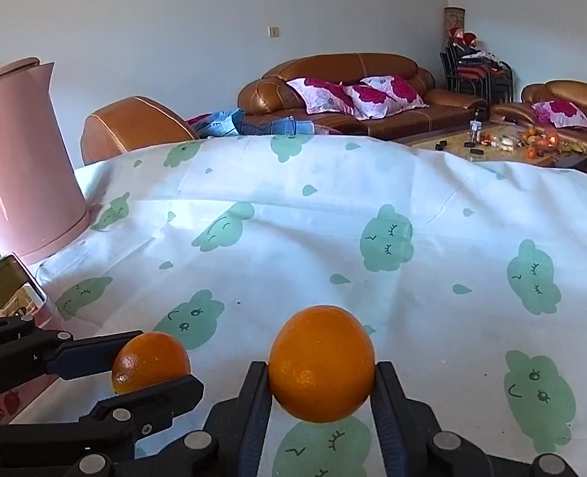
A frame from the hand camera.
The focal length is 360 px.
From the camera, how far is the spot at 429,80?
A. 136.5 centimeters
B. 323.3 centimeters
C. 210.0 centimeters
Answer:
B.
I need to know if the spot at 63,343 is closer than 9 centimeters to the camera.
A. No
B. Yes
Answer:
A.
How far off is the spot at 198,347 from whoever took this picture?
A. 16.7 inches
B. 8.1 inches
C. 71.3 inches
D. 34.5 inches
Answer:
B.
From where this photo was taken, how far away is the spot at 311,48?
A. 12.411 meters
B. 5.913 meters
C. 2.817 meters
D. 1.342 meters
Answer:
C.
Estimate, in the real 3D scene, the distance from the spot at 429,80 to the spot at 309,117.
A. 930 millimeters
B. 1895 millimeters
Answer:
B.
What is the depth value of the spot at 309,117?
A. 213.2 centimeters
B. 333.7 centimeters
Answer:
A.
